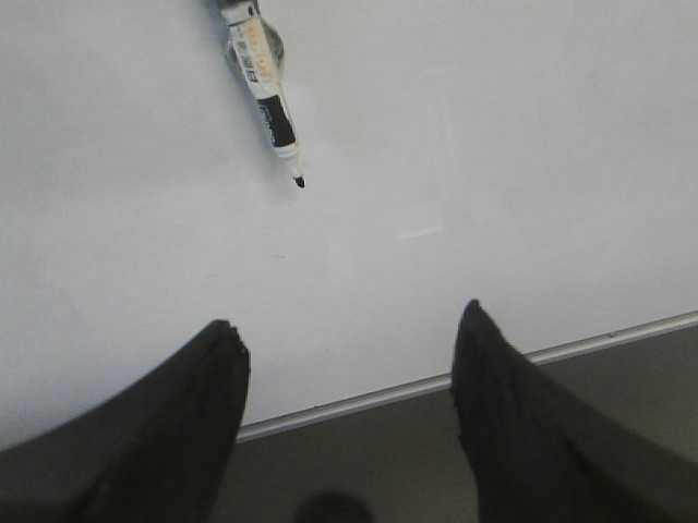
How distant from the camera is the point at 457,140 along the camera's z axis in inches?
13.60

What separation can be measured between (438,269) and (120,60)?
249mm

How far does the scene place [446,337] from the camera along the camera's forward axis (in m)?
0.437

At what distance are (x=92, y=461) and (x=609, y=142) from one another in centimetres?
37.8

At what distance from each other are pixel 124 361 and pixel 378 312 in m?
0.188

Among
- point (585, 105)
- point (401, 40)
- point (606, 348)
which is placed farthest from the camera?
point (606, 348)

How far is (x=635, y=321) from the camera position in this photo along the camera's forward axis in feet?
1.541

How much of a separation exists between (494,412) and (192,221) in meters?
0.279

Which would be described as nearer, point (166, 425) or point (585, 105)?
point (166, 425)

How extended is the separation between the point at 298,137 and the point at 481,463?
25.3 centimetres

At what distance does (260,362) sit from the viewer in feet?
1.350

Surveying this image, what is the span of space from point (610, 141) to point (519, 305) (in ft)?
0.472

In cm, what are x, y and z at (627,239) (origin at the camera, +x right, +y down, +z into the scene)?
(21.5, 0.1, 41.7)

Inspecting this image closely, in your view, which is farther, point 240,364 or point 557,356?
point 557,356

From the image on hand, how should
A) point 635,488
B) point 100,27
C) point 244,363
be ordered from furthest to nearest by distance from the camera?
point 100,27
point 244,363
point 635,488

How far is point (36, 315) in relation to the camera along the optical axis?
35.4 centimetres

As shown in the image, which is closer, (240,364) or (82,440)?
(82,440)

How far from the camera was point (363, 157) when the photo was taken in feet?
1.114

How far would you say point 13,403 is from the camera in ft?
1.271

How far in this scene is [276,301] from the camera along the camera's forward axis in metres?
0.385

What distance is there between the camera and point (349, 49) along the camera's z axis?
30.3cm

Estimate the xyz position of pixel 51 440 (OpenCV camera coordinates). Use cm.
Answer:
(-3.9, 2.7, 7.1)

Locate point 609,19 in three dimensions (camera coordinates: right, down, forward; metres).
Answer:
(0.155, -0.131, 0.322)
